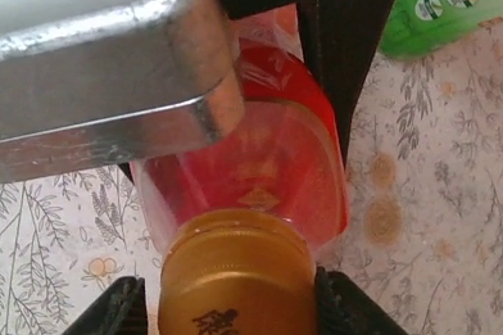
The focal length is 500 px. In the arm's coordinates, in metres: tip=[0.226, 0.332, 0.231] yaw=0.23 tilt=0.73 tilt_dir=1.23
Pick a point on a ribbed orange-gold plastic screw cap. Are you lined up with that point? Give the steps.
Ribbed orange-gold plastic screw cap: pixel (238, 312)
Going straight down, the gripper lands at: (229, 296)
Error right in the image ≈ -0.002 m
Error up in the image ≈ -0.001 m
Image right, in the arm's axes = (cos(yaw), sin(yaw)) = (cos(0.23), sin(0.23)) = (0.974, 0.228)
Image up, in the arm's axes = (-sin(yaw), cos(yaw)) = (-0.228, 0.974)
Move = error right · image right + error up · image up = -0.002 · (0.974, 0.228) + (-0.001) · (-0.228, 0.974) = (-0.002, -0.001) m
New position = tip + move = (0.226, 0.332) + (-0.002, -0.001) = (0.224, 0.331) m
Distance to move = √((-0.002)² + (-0.001)²) = 0.002 m
Lined up (within 0.02 m)? 0.002 < 0.02, so yes
